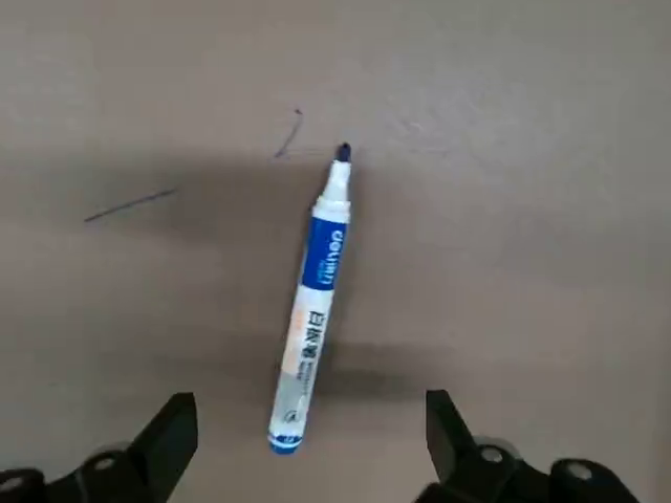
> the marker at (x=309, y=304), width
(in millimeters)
15 millimeters
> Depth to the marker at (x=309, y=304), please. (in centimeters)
16.5 centimeters
